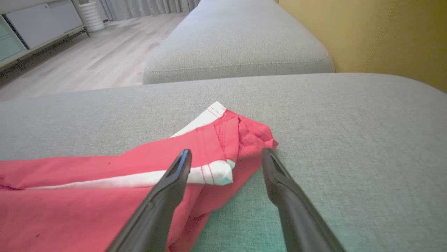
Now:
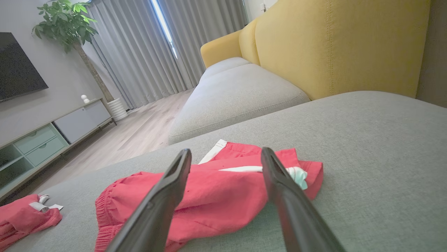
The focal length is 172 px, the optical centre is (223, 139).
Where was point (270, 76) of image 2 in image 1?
[292, 22]
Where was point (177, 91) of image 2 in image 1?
[169, 11]
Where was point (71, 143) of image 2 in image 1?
[30, 49]
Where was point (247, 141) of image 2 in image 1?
[257, 114]
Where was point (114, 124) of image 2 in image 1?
[87, 35]
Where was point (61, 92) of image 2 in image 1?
out of view
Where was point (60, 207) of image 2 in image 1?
out of view
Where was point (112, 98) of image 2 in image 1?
[87, 0]
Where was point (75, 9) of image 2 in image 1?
out of view
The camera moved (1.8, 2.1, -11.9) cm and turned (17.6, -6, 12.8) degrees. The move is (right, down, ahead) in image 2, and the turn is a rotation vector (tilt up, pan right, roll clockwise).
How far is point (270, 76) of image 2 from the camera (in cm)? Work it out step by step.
Match in image 1: (292, 22)
Lens distortion: small
Corrected for the turn = (292, 22) rotated by (-17.6, 6, -12.8) degrees = (282, 72)
Disparity in x = 282 − 270 = 12 px
Pixels from centre = 282 − 223 = 59 px
Depth = (focal length × move right − pixels from centre × move ahead) ÷ disparity = (172 × 1.8 − 59 × (-11.9)) ÷ 12 = (309.6 − (-702.1)) ÷ 12 = 1011.7 ÷ 12 = 84.3 cm
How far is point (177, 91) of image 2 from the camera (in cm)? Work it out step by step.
Match in image 1: (169, 11)
Lens distortion: small
Corrected for the turn = (169, 11) rotated by (-17.6, 6, -12.8) degrees = (177, 92)
Disparity in y = 92 − 91 = 1 px, too small to triangulate
Depth by eye ≈ 370.9 cm
